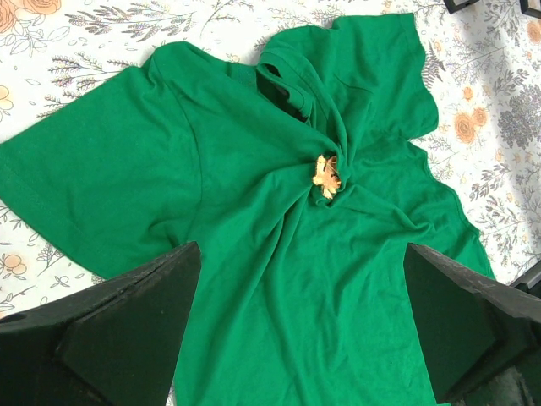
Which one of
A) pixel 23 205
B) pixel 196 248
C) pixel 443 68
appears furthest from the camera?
pixel 443 68

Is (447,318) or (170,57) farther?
(170,57)

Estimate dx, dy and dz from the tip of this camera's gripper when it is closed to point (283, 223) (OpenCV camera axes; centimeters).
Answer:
(0.1, 0.0, 21.3)

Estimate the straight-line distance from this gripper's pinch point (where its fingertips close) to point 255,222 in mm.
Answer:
203

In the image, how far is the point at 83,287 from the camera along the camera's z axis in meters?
0.304

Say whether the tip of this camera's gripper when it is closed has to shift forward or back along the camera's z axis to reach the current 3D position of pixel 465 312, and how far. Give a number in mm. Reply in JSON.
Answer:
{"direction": "back", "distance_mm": 61}

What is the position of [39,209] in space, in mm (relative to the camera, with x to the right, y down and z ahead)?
(-177, 5, 296)

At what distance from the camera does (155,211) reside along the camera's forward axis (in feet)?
1.057

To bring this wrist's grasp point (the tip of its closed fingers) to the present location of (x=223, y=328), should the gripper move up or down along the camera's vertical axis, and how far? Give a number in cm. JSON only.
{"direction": "down", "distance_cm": 9.1}

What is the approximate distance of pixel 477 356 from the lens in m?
0.081

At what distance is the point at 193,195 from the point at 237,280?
8.6cm

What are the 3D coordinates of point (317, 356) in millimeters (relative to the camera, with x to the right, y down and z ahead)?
(48, 155, 361)

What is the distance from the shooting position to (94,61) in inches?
12.93

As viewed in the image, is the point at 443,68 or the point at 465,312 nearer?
the point at 465,312

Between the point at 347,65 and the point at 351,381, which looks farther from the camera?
the point at 347,65

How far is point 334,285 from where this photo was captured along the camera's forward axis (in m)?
0.378

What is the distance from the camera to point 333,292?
1.234 feet

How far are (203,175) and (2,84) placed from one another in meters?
0.165

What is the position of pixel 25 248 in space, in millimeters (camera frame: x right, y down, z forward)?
(-185, 34, 293)

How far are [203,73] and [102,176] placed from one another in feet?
0.407

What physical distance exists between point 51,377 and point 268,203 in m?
0.289

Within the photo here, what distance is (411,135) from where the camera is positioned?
0.440 m

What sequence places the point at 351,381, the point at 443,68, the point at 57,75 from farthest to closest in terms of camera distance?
the point at 443,68 → the point at 351,381 → the point at 57,75

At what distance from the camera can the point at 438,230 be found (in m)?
0.438

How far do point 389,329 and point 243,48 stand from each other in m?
0.344

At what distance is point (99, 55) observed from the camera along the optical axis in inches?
13.01
